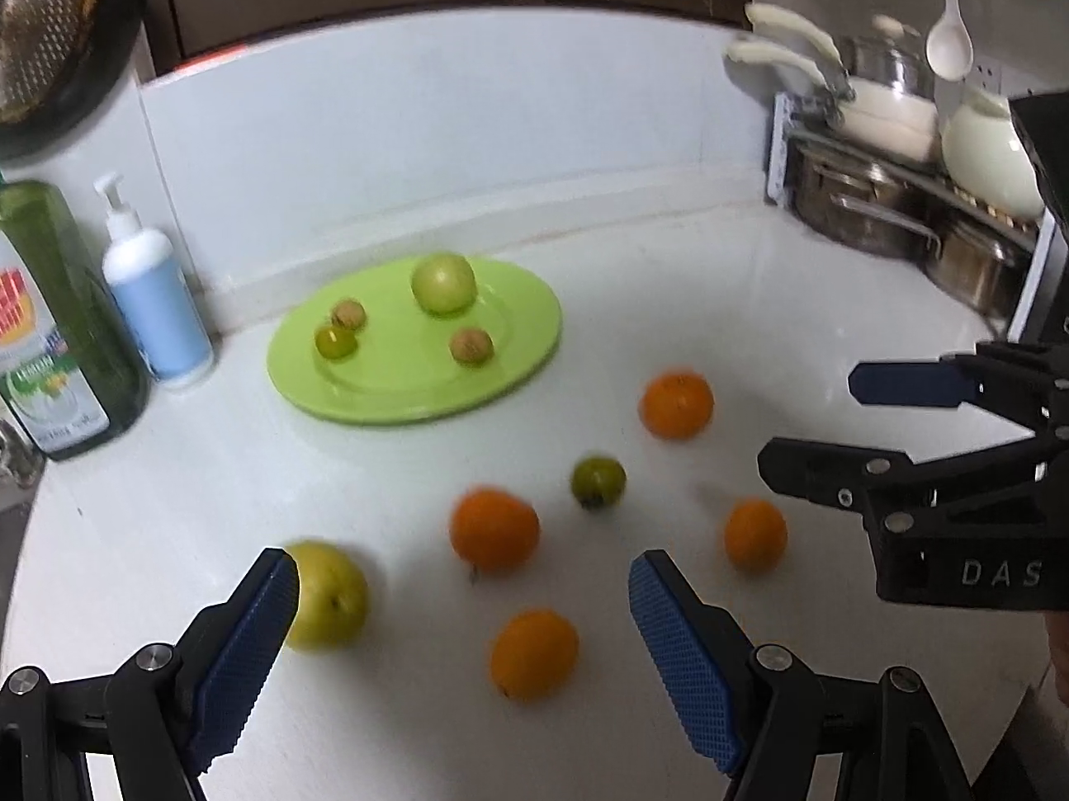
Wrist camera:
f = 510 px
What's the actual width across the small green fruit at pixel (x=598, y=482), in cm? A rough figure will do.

3 centimeters

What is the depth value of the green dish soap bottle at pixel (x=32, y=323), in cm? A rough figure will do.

25 centimeters

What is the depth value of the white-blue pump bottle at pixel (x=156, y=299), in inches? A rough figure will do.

13 inches

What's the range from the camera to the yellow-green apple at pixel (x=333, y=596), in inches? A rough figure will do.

7 inches

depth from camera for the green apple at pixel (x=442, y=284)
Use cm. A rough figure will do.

37 centimeters

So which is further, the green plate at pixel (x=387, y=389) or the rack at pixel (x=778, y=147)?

The rack

